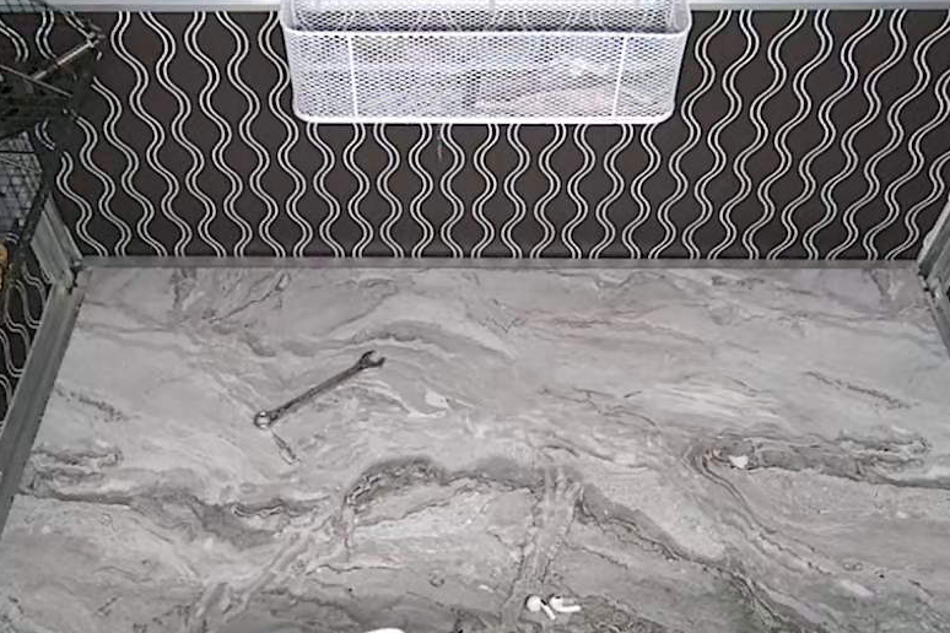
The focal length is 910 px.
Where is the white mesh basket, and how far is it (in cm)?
(417, 41), 61.1 cm
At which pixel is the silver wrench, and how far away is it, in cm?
(259, 418), 107.0 cm
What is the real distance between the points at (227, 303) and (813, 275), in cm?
78.1
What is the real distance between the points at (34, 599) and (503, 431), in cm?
52.9
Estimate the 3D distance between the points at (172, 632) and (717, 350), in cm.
71.0
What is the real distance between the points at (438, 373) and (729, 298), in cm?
40.2
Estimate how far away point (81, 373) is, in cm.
113.0
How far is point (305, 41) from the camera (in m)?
0.870
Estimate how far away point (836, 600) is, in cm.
93.2
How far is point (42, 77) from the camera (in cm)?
93.6
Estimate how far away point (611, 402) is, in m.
1.091
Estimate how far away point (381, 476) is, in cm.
102.4
